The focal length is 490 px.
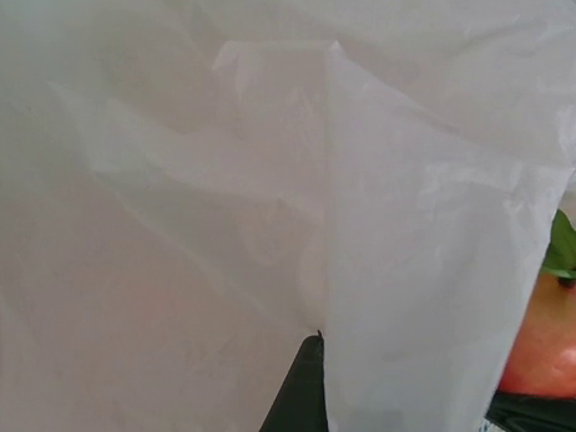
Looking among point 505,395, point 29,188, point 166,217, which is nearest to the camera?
point 505,395

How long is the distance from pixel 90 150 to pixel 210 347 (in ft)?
0.36

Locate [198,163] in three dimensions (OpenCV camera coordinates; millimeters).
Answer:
(-41, -24, 229)

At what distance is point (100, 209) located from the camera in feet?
0.71

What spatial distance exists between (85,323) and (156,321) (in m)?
0.03

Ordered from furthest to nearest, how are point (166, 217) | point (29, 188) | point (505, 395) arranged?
point (166, 217) → point (29, 188) → point (505, 395)

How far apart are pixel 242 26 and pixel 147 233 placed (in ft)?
0.34

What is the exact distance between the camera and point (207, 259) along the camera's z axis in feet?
0.79

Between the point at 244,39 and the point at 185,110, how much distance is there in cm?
4.4

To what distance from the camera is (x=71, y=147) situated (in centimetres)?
21.1

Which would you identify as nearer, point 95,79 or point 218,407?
point 95,79

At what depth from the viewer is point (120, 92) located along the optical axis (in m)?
0.23

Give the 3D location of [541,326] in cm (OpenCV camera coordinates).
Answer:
(7.8, 3.4, 14.6)

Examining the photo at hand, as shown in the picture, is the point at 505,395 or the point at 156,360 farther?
the point at 156,360

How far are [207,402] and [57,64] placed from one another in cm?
17.0

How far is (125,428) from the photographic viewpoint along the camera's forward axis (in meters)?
0.22

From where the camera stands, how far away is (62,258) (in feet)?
0.68

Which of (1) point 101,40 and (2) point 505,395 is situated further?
(1) point 101,40

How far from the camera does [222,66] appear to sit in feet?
0.77

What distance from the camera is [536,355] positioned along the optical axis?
14.5 cm

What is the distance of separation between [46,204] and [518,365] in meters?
0.18

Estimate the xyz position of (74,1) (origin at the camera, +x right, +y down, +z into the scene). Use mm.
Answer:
(-94, -95, 216)

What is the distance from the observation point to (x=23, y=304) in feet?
0.64
